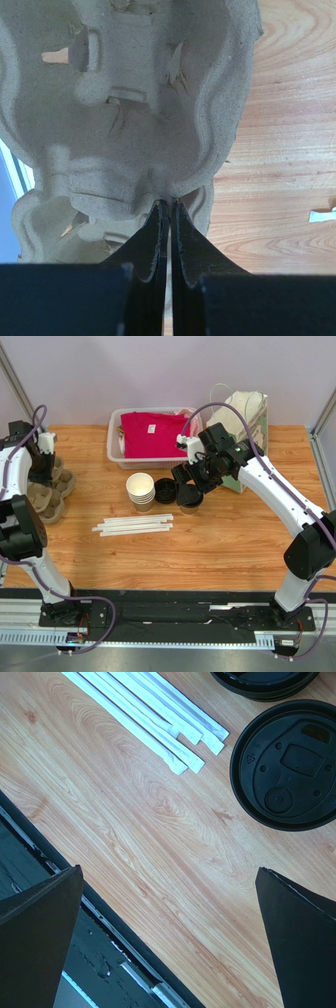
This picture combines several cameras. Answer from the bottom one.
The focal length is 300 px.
* **the round black lid at column 299, row 762 left/right of gripper:** right
* **end effector approach distance the round black lid at column 299, row 762:** 3.3 in
